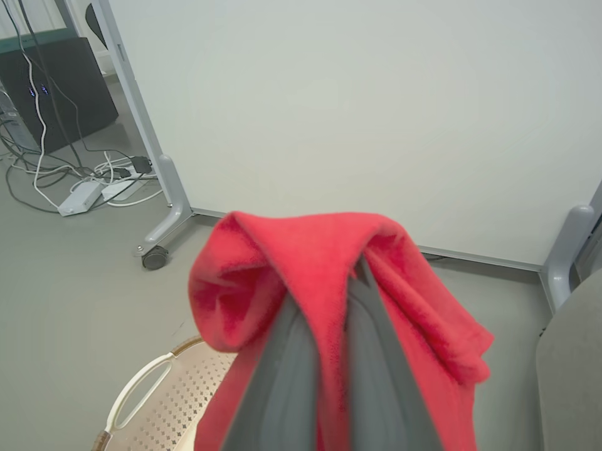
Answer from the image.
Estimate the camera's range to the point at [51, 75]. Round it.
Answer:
That's 141 centimetres.
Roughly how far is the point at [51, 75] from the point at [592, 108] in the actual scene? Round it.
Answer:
191 centimetres or so.
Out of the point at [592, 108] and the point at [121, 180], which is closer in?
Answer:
Pretty sure it's the point at [592, 108].
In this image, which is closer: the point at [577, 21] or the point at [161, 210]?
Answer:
The point at [577, 21], it seems.
